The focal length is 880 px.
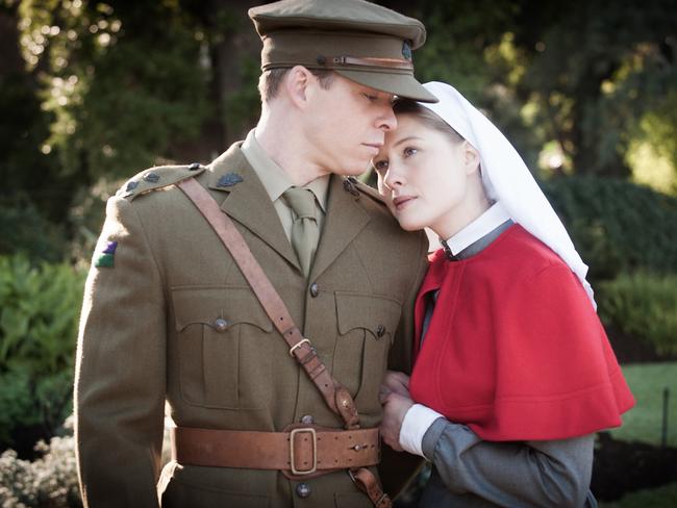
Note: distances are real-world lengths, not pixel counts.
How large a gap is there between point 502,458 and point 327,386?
1.83ft

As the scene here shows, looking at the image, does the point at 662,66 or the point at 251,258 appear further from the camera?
the point at 662,66

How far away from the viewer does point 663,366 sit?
857cm

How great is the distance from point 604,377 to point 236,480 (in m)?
1.11

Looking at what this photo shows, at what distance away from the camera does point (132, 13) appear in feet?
41.3

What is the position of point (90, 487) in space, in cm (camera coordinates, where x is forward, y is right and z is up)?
(253, -71, -67)

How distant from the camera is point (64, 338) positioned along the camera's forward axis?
257 inches

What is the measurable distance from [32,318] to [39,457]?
1.73 metres

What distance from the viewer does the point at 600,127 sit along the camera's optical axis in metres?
16.9

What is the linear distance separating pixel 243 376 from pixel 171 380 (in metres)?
0.25

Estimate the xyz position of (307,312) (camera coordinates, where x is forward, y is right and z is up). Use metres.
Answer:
(2.61, -0.09, -0.17)

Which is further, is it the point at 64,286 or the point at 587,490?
the point at 64,286

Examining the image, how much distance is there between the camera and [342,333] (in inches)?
105

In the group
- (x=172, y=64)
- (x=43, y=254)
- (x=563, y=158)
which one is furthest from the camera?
(x=563, y=158)

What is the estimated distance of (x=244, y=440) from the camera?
2551 millimetres

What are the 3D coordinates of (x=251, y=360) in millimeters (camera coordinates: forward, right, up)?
(2543, -251, -308)

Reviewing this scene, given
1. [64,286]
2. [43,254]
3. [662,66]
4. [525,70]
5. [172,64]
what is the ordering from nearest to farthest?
1. [64,286]
2. [43,254]
3. [172,64]
4. [662,66]
5. [525,70]

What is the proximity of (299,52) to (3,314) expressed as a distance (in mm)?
4598

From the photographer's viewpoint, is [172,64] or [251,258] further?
[172,64]

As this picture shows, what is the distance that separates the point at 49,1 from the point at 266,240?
37.6 ft

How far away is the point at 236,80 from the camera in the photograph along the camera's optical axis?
12.8 m

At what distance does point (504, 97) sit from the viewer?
2314 cm

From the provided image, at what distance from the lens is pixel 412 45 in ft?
9.61
